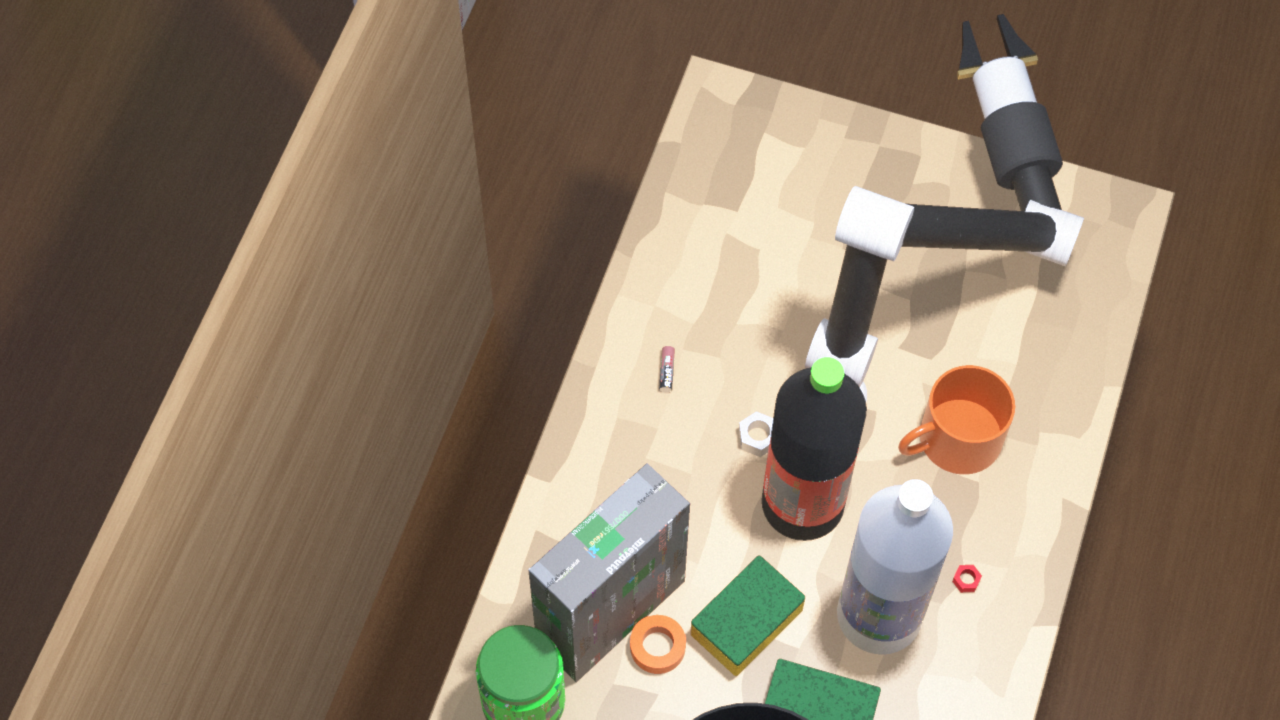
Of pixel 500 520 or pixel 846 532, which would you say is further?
pixel 500 520

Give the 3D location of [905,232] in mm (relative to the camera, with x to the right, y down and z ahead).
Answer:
(252, -121, 2063)

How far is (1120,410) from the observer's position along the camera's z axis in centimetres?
328.3

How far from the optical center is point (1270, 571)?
3168 mm

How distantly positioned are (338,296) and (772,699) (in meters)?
0.720

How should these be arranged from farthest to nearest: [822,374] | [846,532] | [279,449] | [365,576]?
[365,576], [279,449], [846,532], [822,374]

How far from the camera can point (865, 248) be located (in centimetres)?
204.9

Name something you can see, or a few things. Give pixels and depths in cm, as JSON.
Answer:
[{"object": "battery", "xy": [667, 369], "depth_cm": 234.2}]

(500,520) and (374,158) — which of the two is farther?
(500,520)

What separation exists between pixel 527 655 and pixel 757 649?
0.249 metres

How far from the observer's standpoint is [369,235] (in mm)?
2555

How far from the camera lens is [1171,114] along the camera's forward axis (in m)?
3.522

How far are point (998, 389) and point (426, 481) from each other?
1180mm

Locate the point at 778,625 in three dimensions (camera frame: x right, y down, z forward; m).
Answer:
(0.139, 0.267, 2.187)

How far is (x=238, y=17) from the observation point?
3.596 metres

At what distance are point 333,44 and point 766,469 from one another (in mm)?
1631

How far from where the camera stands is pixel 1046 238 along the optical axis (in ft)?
7.420

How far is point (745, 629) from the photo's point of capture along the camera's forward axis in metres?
2.183
